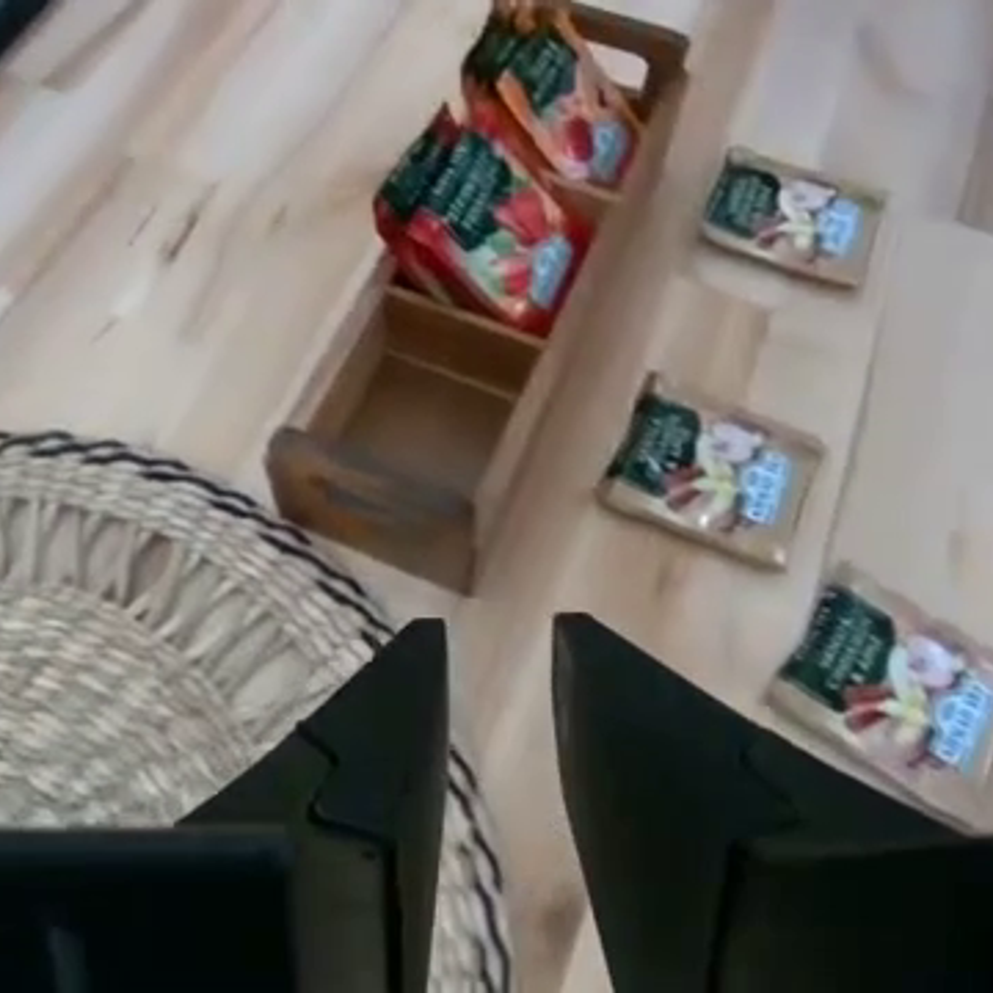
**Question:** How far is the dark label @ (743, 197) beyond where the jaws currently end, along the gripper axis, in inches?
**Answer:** 13.2 inches

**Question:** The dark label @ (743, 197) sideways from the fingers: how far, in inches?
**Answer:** Right: 5.4 inches

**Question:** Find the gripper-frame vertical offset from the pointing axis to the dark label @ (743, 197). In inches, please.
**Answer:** Up: 1.9 inches

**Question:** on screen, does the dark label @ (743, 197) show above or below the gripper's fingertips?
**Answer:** Above

